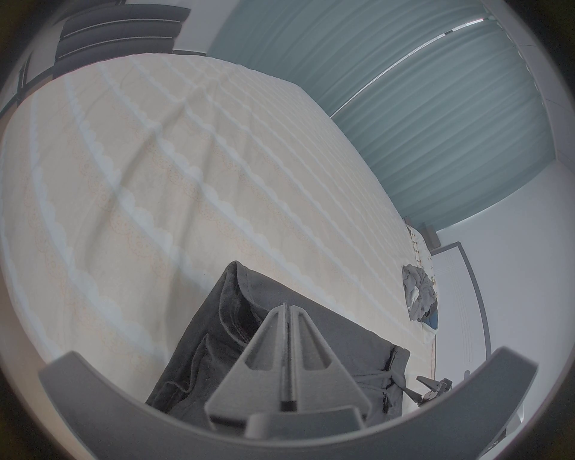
**Tell me the distance between the camera and the point at x=202, y=240. Answer in mm.**
147mm

**Need depth of the point at x=407, y=147 from the camera. Answer in mm.**
1069mm

**Distance of the point at x=427, y=249 from the lens (mm)?**
1103mm

**Measure the point at x=407, y=147 to the point at x=205, y=109, straight line. Answer in mm.**
1588mm

**Which one is closer to the lens, the point at x=402, y=117 or the point at x=205, y=109, in this image?**
The point at x=205, y=109

